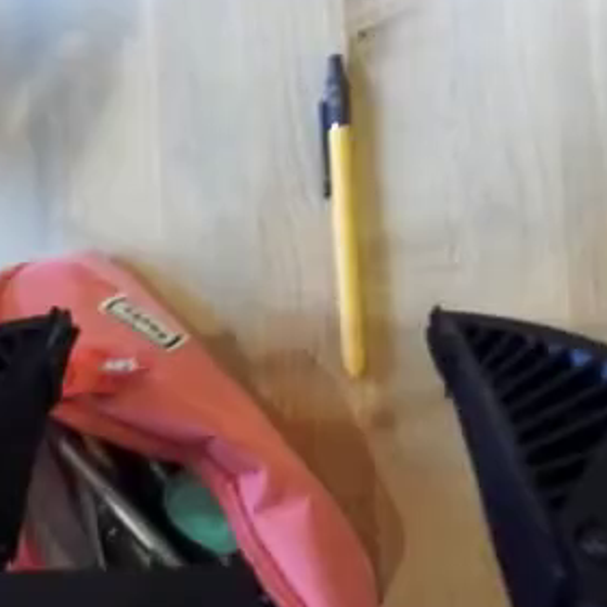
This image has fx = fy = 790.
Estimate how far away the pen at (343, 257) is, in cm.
35.9
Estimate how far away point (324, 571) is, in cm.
29.1
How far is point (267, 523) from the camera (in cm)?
29.4
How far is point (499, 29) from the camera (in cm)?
35.7
